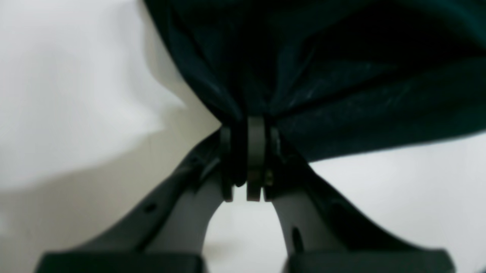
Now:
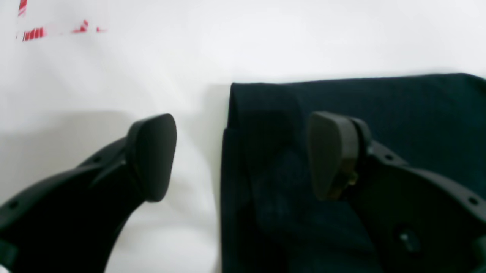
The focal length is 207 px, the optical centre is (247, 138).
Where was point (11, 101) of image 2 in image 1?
out of view
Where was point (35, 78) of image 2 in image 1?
out of view
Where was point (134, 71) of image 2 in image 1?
out of view
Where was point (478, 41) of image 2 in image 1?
out of view
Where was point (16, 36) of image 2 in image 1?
out of view
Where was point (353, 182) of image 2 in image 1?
on the gripper
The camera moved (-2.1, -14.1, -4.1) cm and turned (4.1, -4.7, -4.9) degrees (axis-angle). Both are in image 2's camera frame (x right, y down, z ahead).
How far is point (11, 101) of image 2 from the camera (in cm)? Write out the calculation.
Match in image 1: out of view, so can't triangulate
Estimated depth: about 17.7 cm
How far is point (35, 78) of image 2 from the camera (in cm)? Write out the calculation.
Match in image 1: out of view, so can't triangulate
Estimated depth: about 17.4 cm
